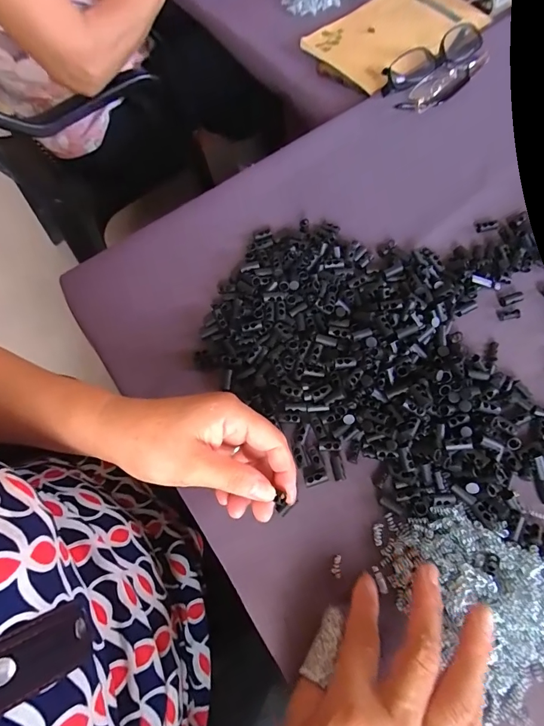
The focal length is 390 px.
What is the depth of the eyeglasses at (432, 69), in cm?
44.7
